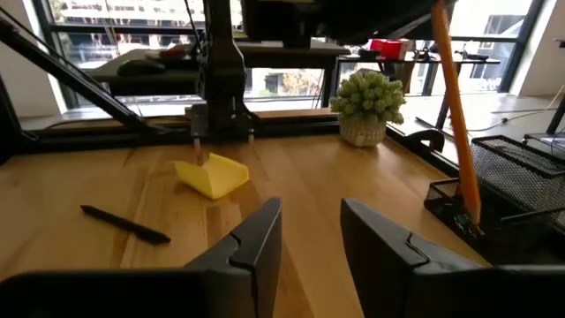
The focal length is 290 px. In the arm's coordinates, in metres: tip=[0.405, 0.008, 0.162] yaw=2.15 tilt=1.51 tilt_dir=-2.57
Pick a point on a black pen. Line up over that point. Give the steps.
Black pen: pixel (150, 235)
Spot straight below the gripper: below the picture
Error right in the picture ≈ -0.163 m
Error up in the picture ≈ 0.170 m
Picture right, in the arm's axes = (cos(yaw), sin(yaw)) = (cos(2.15), sin(2.15)) = (-0.547, 0.837)
Picture up, in the arm's axes = (-sin(yaw), cos(yaw)) = (-0.837, -0.547)
Move = error right × picture right + error up × picture up = -0.163 × (-0.547, 0.837) + 0.170 × (-0.837, -0.547) = (-0.053, -0.229) m
Target = tip + move = (0.405, 0.008) + (-0.053, -0.229) = (0.352, -0.221) m
Length of the move = √((-0.053)² + (-0.229)²) = 0.235 m
Lined up before moving (within 0.02 m)? 0.235 ≥ 0.02, so no
